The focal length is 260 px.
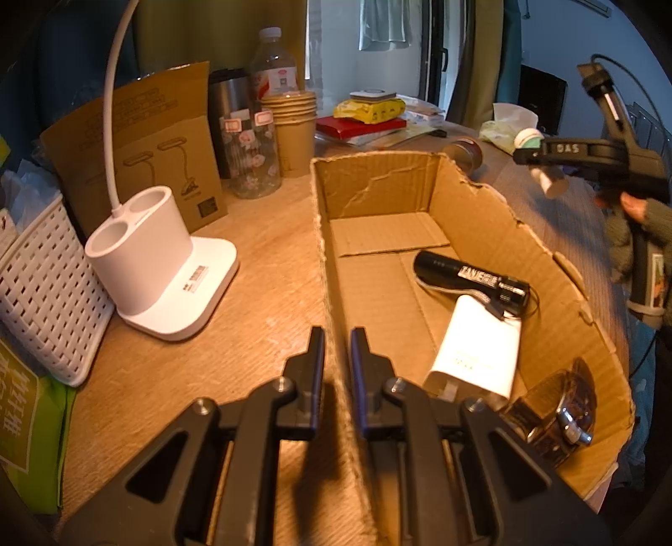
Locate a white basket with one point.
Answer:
[46, 303]

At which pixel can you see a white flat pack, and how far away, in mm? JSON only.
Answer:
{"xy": [479, 349], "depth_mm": 113}

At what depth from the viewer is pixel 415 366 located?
142 mm

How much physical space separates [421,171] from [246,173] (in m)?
0.189

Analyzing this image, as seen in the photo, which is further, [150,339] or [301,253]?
[301,253]

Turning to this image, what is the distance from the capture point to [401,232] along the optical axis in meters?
0.226

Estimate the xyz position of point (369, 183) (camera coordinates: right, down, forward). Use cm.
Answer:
(3.3, -8.0, 22.6)

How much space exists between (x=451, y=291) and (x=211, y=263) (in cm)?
18.2

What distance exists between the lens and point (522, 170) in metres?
0.378

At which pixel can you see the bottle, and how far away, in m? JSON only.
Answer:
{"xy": [528, 137], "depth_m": 0.191}

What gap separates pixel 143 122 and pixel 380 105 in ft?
1.292

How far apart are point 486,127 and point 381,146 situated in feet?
0.980

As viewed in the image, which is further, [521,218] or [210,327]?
[521,218]

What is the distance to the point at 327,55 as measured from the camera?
1.722 meters

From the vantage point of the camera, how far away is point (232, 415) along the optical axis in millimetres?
68

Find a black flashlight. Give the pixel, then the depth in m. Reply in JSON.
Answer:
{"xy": [471, 279], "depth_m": 0.145}

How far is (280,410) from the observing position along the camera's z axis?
71 mm

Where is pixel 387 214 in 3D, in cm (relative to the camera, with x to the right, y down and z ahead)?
(5.4, -5.6, 24.8)

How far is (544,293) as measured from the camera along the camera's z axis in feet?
0.371

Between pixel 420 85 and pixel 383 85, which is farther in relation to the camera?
pixel 383 85

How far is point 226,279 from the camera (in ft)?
0.615

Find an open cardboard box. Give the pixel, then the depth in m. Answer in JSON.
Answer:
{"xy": [496, 202], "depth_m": 0.151}
